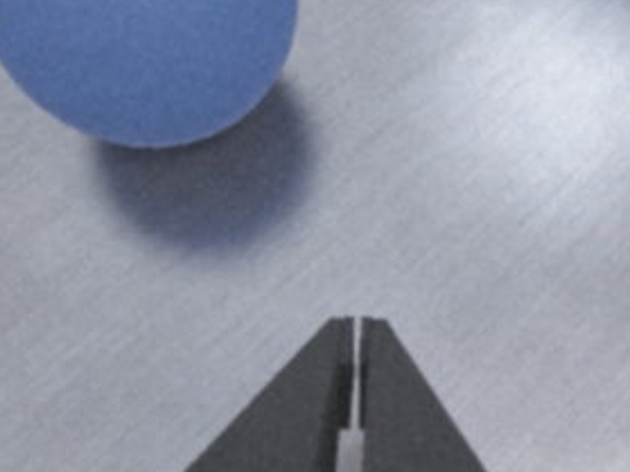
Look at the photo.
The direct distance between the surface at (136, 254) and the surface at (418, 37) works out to 9.9 centimetres.
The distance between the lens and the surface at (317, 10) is 20.4 centimetres.
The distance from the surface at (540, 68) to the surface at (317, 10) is 6.8 centimetres.
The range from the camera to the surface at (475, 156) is 18.0 centimetres.
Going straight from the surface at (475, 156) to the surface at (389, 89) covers 3.1 centimetres.
